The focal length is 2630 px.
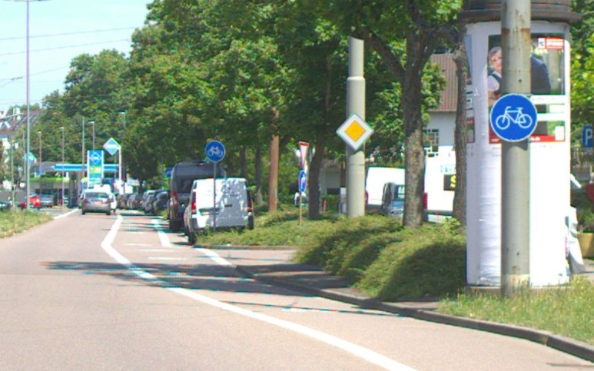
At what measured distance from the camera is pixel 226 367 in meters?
23.6

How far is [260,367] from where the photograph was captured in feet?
77.7

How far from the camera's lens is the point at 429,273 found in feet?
123

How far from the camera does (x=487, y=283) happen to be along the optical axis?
3716 cm

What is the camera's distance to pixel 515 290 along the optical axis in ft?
115

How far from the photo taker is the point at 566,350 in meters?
27.7

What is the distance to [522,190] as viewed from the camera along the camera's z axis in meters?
35.2

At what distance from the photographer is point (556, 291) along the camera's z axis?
114 feet
